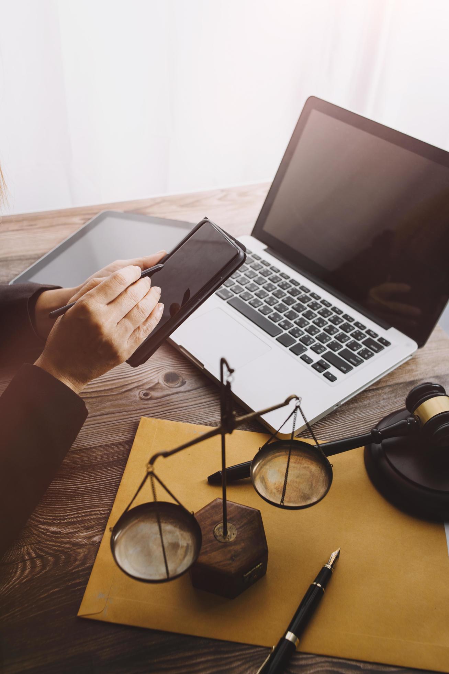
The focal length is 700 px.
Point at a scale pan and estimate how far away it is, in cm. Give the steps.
Location: (148, 544)
Edges: (111, 549), (200, 533)
Size in pixels = √((200 − 111)² + (549 − 533)²) = 90 px
Physical size ≈ 7.3 cm
Depth = focal length × physical size ÷ size in pixels = 700 × 7.3 ÷ 90 = 56.8 cm
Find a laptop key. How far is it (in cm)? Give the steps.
Location: (254, 316)
Edges: (219, 290), (279, 334)
Size in pixels = √((279 − 219)² + (334 − 290)²) = 74 px
Physical size ≈ 9.3 cm
Depth = focal length × physical size ÷ size in pixels = 700 × 9.3 ÷ 74 = 88.0 cm
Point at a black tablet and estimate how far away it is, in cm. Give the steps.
Location: (103, 247)
Edges: (11, 281), (190, 223)
Size in pixels = √((190 − 11)² + (281 − 223)²) = 188 px
Physical size ≈ 27.6 cm
Depth = focal length × physical size ÷ size in pixels = 700 × 27.6 ÷ 188 = 102.8 cm
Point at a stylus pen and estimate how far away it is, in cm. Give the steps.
Location: (141, 276)
Edges: (48, 317), (163, 265)
Size in pixels = √((163 − 48)² + (317 − 265)²) = 126 px
Physical size ≈ 14.2 cm
Depth = focal length × physical size ÷ size in pixels = 700 × 14.2 ÷ 126 = 78.9 cm
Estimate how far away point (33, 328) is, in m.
0.856
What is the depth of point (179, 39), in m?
1.371
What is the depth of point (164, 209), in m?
1.142
